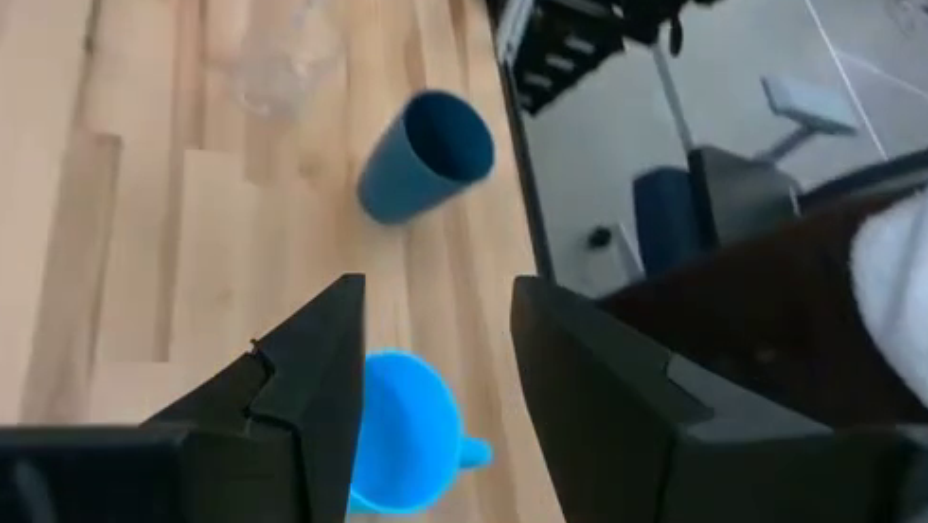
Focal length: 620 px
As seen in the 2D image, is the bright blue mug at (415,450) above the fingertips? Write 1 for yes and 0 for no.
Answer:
0.
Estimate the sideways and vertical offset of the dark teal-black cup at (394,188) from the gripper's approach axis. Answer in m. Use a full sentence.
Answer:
To line the gripper up with the dark teal-black cup at (394,188) in its own frame, it should move 0.005 metres left and 0.098 metres down.
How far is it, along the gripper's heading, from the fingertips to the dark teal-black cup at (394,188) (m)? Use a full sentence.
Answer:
Along the tool axis, the dark teal-black cup at (394,188) sits beyond the tool tip by 0.339 metres.
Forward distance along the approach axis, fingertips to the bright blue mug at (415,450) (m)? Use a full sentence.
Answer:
Measured along the approach axis, the fingertips are short of the bright blue mug at (415,450) by 0.205 metres.
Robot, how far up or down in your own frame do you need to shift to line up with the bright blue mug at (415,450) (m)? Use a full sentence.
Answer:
In the gripper's frame, the bright blue mug at (415,450) sits relative to its pointing line, up or down, at 0.222 metres down.
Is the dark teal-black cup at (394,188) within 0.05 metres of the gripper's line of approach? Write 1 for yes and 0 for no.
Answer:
0
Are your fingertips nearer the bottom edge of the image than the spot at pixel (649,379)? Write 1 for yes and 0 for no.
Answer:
0.
